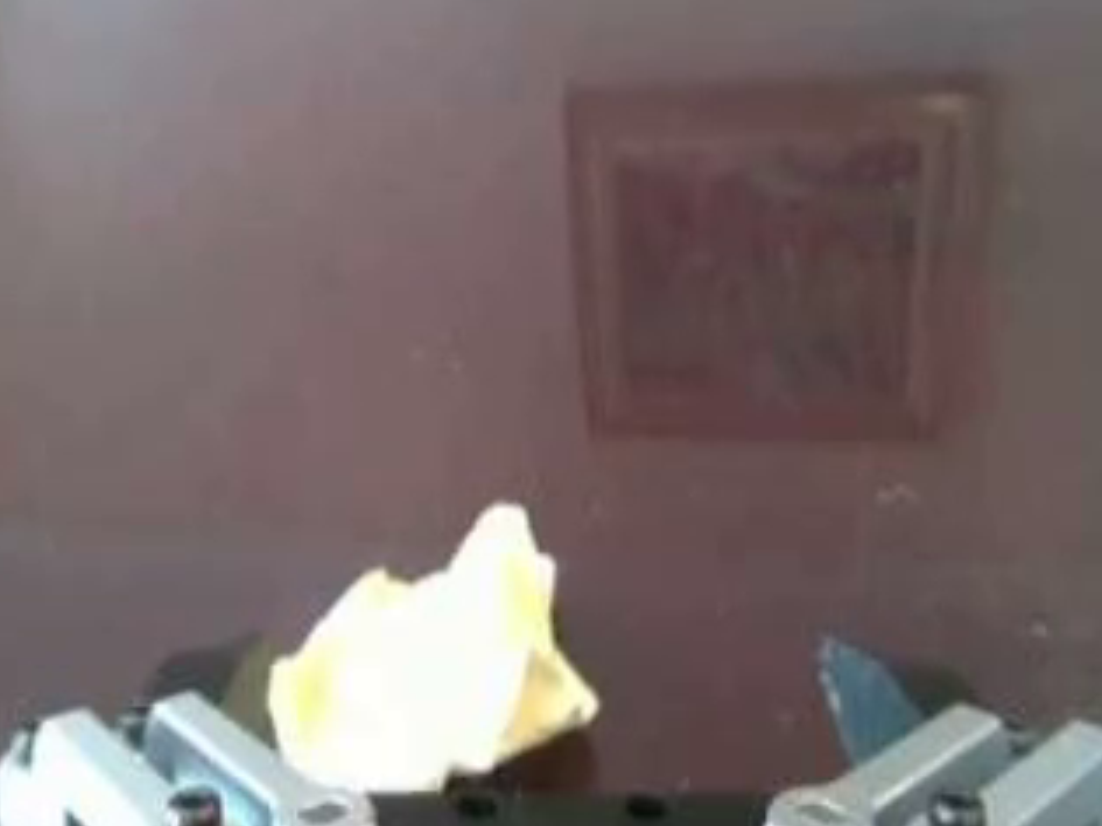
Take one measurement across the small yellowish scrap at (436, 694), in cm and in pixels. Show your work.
Physical size ≈ 4.3 cm
Edge pixels: (375, 571), (475, 771)
Apparent size = √((475 − 375)² + (771 − 571)²) = 224 px
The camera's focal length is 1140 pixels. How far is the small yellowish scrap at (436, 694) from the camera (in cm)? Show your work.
Depth = focal length × physical size ÷ apparent size = 1140 × 4.3 ÷ 224 = 21.9 cm
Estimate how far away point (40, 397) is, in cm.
33.9
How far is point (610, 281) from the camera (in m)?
0.346
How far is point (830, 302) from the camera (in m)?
0.325
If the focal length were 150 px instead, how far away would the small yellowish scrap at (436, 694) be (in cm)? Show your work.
Depth = focal length × physical size ÷ apparent size = 150 × 4.3 ÷ 224 = 2.9 cm
